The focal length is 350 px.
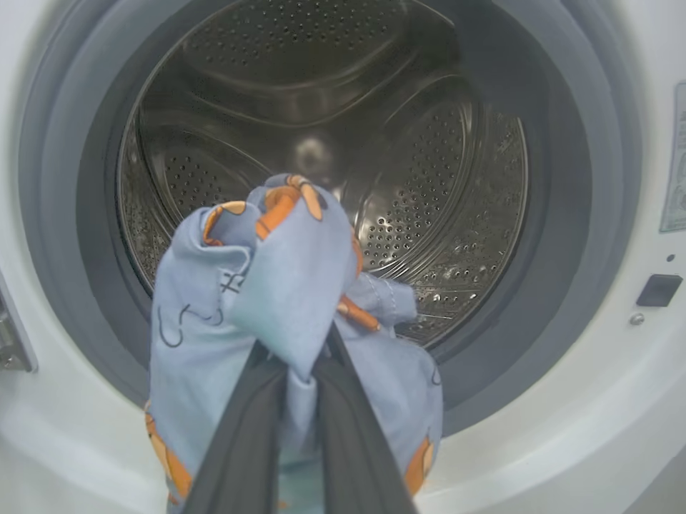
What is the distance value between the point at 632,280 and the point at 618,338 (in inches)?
1.75

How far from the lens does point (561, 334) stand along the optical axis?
230 millimetres

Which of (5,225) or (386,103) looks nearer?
(5,225)

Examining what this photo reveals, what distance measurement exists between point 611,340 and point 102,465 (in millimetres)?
349

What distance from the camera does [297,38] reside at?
34.4cm

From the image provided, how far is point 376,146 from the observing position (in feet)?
1.486

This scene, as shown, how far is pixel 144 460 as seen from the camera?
23.5cm

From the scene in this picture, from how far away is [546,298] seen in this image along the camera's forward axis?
23.2 centimetres

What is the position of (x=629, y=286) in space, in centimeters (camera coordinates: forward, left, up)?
(22.0, -16.7, -1.7)

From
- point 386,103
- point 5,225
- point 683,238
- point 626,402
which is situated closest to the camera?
point 5,225

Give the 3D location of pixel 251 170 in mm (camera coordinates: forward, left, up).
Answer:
(443, 118, 111)

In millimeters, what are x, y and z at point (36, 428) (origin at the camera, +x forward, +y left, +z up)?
(200, 192, -108)

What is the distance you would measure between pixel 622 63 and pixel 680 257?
4.97 inches

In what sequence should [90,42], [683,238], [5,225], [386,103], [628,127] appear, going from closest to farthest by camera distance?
[90,42] → [5,225] → [628,127] → [683,238] → [386,103]

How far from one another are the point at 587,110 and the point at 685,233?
0.345ft

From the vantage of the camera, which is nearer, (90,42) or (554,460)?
(90,42)

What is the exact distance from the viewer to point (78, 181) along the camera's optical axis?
14.3 centimetres

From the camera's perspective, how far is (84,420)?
20.6 cm

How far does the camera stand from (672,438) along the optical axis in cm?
28.5

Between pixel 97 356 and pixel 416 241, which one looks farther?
pixel 416 241

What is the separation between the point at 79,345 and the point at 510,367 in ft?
0.862

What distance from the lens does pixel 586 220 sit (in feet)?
0.652

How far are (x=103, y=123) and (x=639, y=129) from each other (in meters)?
0.241
